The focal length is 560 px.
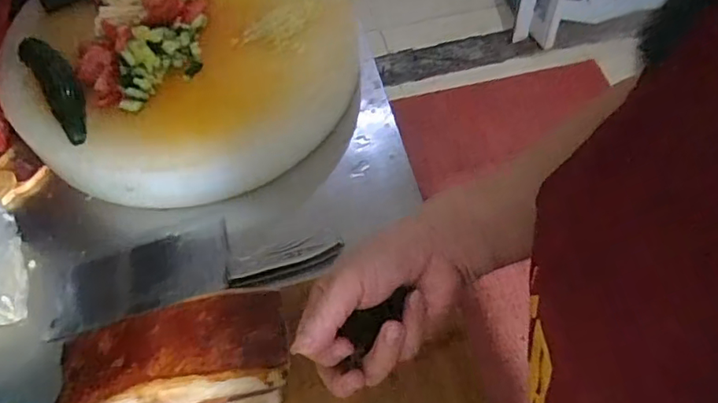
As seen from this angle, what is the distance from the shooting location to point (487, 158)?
1.765 meters

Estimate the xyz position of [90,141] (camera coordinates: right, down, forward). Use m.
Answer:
(-0.267, -0.060, 0.562)

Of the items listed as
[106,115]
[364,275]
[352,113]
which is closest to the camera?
[364,275]

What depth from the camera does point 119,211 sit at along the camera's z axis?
60.5cm

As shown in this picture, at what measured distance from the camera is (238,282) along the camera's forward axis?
0.540 meters

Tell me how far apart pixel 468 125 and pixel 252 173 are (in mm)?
1233

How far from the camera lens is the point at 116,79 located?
591 millimetres

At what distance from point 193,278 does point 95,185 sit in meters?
0.146

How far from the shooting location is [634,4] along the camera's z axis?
1.735 m

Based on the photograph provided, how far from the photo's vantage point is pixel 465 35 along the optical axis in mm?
1824

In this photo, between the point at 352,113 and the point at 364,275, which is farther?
the point at 352,113

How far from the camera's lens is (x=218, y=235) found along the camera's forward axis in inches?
23.43

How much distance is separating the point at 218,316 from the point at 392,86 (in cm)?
134.4

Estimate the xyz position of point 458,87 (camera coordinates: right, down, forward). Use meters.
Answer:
(0.306, -0.350, 1.735)

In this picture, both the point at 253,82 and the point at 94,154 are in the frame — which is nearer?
the point at 94,154

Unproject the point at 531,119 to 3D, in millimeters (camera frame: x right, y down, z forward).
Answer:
(548, -261, 1787)

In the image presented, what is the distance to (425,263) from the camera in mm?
354

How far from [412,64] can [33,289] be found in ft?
4.574

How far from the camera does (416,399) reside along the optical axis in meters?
0.468

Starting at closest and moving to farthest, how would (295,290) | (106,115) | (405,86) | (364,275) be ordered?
(364,275) < (295,290) < (106,115) < (405,86)

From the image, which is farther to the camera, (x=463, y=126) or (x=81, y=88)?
(x=463, y=126)

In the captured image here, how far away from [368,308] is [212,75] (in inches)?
14.74

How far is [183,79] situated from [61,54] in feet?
0.417
